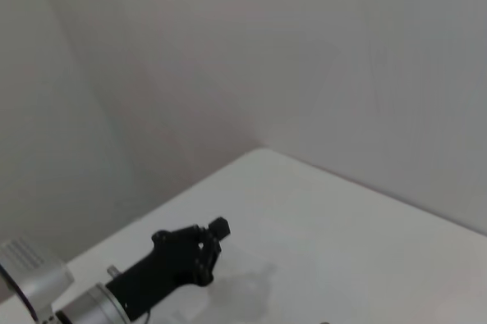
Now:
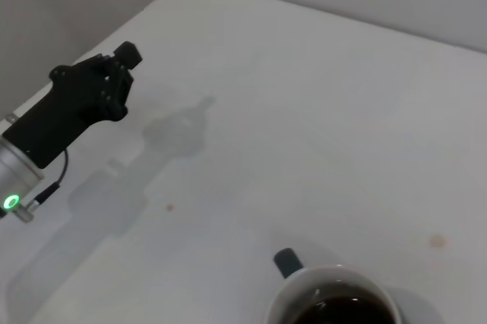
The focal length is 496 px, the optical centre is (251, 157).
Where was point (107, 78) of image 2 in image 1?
[200, 246]
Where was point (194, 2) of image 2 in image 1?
[264, 174]
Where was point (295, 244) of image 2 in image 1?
out of view
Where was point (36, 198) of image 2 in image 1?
out of view
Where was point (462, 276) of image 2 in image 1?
out of view
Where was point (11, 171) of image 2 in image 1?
[109, 321]
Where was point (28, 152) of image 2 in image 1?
[125, 305]
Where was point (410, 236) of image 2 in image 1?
out of view
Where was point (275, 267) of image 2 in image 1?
out of view
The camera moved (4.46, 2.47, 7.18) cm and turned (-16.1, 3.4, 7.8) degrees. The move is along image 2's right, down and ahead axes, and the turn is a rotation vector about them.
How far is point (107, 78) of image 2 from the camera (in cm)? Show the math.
Match in image 1: (200, 246)
Lens distortion: small
With the camera's turn undone = (200, 246) rotated by (16.1, -3.4, -7.8) degrees = (174, 114)
Parallax in x = 174 - 107 = 67 px
Pixels from centre = 174 - 251 = -77 px
Depth = (focal length × move right - pixels from centre × move ahead) / parallax = (496 × 4.46 - (-77) × 7.18) / 67 = (2212.16 - (-552.86)) / 67 = 2765.02 / 67 = 41.3 cm
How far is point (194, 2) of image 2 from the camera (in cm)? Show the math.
Match in image 1: (264, 174)
Lens distortion: small
With the camera's turn undone = (264, 174) rotated by (16.1, -3.4, -7.8) degrees = (227, 33)
Parallax in x = 227 - 194 = 33 px
Pixels from centre = 227 - 251 = -24 px
Depth = (focal length × move right - pixels from centre × move ahead) / parallax = (496 × 4.46 - (-24) × 7.18) / 33 = (2212.16 - (-172.32)) / 33 = 2384.48 / 33 = 72.3 cm
